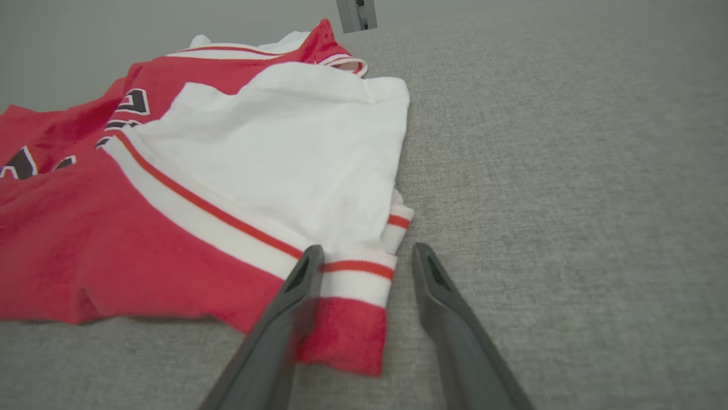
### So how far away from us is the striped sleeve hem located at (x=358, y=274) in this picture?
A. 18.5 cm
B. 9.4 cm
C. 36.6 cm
B.

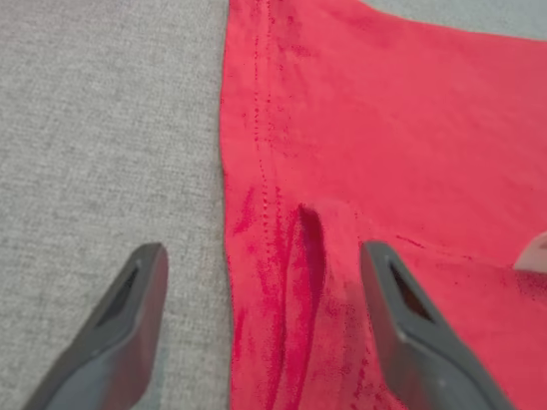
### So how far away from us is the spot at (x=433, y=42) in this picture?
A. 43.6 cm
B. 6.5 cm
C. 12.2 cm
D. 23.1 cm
D.

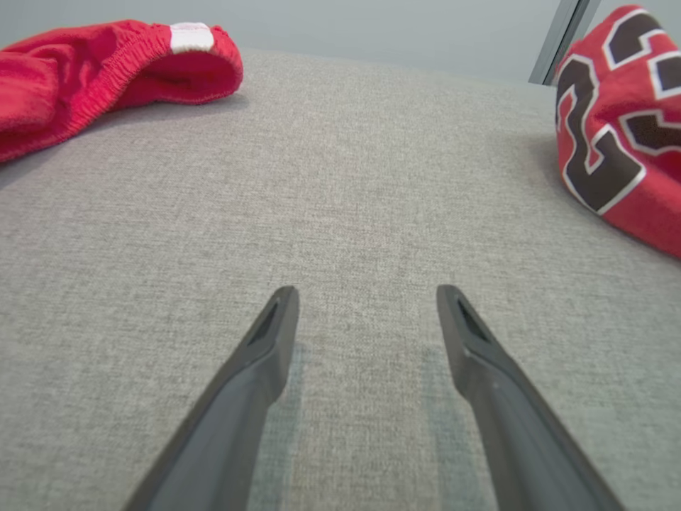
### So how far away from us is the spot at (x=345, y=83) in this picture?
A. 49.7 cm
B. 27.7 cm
B.

